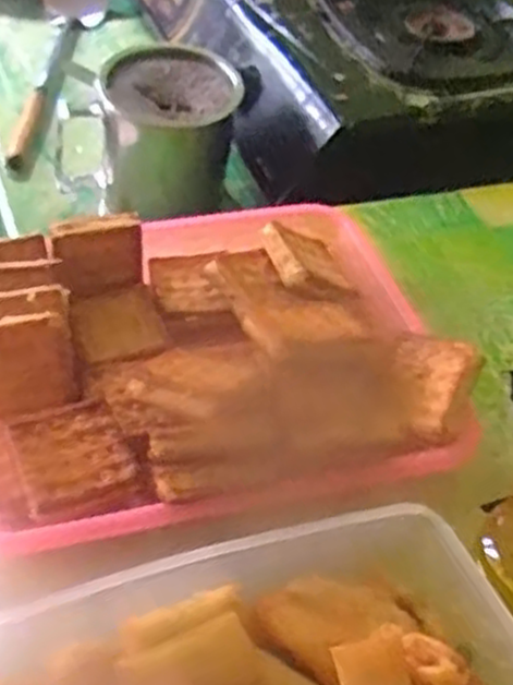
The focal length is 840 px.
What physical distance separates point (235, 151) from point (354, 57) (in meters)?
0.139

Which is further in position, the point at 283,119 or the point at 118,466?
the point at 283,119

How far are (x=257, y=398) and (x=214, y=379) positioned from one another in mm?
32

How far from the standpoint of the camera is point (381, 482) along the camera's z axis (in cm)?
49.9

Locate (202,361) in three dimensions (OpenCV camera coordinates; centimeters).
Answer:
(-3.6, 1.2, 53.7)

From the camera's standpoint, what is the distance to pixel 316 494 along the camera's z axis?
1.574 ft

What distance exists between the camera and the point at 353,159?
82.2 cm

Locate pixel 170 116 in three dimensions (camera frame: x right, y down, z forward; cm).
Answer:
(-7.9, -20.2, 74.9)

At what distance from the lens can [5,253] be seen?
22.24 inches

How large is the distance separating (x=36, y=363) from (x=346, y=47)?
0.482m

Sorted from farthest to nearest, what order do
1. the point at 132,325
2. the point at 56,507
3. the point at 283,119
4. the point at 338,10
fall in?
the point at 338,10, the point at 283,119, the point at 132,325, the point at 56,507

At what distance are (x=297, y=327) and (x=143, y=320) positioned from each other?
0.372 ft

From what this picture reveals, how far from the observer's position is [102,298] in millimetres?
600

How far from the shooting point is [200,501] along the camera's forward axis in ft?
1.509

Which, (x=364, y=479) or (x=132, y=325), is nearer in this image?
(x=364, y=479)

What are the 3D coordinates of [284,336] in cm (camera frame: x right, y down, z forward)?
(1.6, -0.4, 53.4)

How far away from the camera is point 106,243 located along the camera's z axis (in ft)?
1.897

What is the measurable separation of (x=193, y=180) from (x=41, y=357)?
0.360 meters

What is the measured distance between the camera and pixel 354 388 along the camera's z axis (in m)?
0.519

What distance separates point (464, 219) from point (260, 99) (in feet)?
0.803

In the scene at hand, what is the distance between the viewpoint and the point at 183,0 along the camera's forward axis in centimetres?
95.3

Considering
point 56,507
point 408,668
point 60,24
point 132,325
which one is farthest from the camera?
point 60,24

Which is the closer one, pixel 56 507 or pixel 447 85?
pixel 56 507
